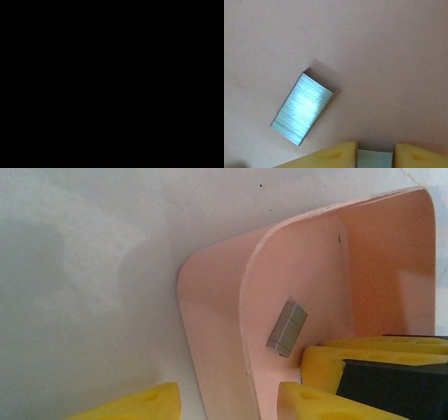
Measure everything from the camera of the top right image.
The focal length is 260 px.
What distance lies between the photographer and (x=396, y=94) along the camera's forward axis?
82 millimetres

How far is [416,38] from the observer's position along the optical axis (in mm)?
75

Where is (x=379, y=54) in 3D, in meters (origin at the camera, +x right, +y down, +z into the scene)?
(0.014, -0.009, 0.080)

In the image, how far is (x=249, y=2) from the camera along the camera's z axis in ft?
0.291

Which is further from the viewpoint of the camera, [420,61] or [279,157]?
[279,157]

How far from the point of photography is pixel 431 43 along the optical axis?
74mm

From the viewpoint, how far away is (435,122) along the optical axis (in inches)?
3.22

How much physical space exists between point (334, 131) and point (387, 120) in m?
0.020

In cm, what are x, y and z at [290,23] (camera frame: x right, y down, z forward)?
(-1.5, -2.0, 8.6)

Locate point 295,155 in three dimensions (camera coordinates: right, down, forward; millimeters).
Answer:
(-15, 27, 102)

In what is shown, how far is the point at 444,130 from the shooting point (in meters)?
0.082

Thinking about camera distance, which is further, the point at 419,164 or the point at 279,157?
the point at 279,157

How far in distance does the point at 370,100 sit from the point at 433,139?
2.5cm

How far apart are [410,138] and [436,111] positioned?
14mm

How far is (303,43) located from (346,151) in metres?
0.037

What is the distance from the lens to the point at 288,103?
90mm

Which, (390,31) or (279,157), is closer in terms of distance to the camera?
(390,31)

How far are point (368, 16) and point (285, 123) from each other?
46mm

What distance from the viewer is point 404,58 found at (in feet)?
0.255

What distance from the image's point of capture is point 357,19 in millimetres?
79
